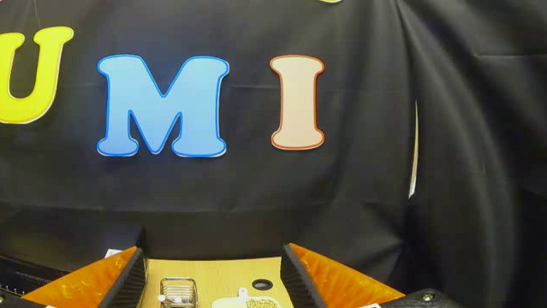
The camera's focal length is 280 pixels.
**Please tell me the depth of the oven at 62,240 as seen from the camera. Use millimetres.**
408 millimetres

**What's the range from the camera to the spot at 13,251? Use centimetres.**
29.9 centimetres

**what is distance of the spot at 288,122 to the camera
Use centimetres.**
74.8 centimetres

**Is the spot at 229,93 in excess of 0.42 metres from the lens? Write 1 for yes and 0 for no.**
1

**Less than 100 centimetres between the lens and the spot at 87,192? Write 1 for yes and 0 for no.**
1

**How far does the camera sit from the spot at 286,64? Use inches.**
28.7 inches

